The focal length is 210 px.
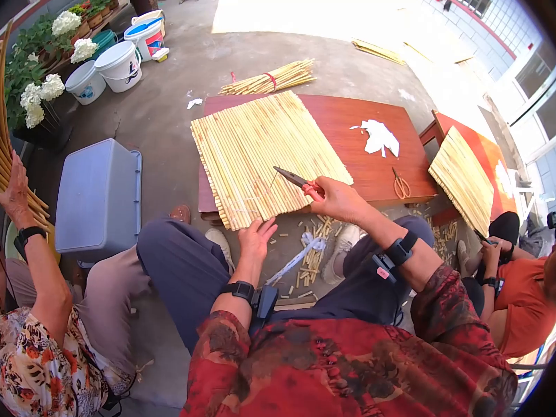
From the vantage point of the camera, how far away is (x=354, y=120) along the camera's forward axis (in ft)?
2.454

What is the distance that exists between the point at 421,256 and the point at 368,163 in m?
0.493

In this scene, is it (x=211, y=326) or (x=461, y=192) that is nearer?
(x=211, y=326)

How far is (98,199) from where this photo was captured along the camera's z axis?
21.49 inches

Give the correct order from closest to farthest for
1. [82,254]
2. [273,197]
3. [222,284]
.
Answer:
[222,284] → [273,197] → [82,254]

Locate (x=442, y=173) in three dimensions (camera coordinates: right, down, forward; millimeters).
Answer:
(651, -133, 649)

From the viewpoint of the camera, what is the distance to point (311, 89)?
1029 mm

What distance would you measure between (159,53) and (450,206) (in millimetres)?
1938

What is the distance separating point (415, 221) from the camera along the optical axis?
40.3cm

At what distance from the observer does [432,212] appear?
2.934 feet

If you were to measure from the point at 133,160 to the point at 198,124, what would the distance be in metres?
0.393

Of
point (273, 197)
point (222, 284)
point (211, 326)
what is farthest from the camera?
point (273, 197)

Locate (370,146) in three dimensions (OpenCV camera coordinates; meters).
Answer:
(0.347, -0.224, 0.715)

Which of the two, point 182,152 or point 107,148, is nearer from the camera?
point 107,148

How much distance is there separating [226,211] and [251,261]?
0.157m

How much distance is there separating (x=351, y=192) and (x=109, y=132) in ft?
3.801

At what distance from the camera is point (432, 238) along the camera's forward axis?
0.378 metres

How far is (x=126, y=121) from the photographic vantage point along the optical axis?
857 mm

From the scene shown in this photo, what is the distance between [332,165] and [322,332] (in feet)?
1.617

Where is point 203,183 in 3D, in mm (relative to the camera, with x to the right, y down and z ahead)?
(-216, -72, 592)

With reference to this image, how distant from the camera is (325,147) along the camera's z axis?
662 millimetres

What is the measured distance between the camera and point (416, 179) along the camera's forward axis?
0.706 metres

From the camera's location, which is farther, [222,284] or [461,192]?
[461,192]
